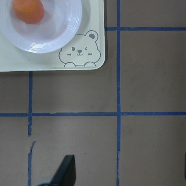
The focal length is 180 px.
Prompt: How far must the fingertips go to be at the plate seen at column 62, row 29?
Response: 44.4 centimeters.

